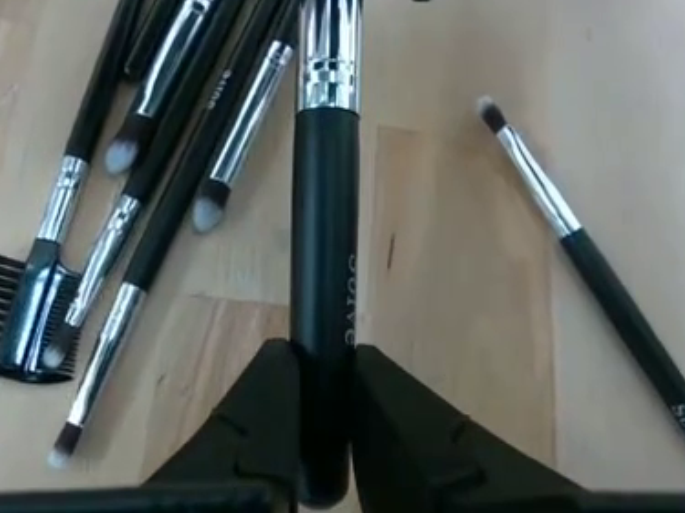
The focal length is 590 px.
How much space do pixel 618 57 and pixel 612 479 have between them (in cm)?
10.8

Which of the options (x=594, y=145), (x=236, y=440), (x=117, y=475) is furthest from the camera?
(x=594, y=145)

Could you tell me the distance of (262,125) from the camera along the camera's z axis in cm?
14.2

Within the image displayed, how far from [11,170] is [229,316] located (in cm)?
6.0

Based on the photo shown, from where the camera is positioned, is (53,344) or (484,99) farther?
(484,99)

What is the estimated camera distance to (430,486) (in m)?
0.062

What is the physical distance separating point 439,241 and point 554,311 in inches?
1.20

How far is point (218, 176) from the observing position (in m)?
0.131

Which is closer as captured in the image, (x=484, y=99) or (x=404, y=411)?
(x=404, y=411)

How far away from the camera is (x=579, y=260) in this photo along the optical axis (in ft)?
0.470

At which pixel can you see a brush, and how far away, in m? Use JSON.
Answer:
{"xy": [324, 207], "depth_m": 0.103}

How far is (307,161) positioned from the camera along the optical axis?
0.104 m

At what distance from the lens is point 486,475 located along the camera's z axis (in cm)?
6.4

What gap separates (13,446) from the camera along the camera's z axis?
110mm

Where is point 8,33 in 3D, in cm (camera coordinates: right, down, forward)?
(-8.2, -5.5, 13.7)

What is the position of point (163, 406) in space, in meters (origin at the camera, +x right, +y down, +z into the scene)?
(-0.037, 0.031, 0.118)

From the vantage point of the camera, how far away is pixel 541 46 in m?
0.164
